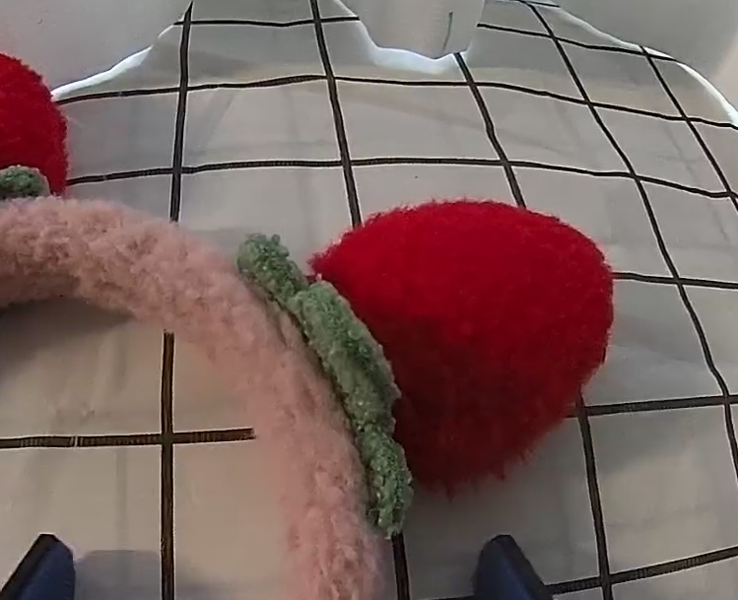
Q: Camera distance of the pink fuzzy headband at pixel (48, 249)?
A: approx. 4.3 in
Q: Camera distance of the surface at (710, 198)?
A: approx. 7.5 in
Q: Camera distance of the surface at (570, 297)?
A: approx. 4.5 in
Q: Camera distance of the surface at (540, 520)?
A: approx. 4.8 in
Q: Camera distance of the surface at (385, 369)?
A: approx. 3.7 in
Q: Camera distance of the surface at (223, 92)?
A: approx. 7.2 in
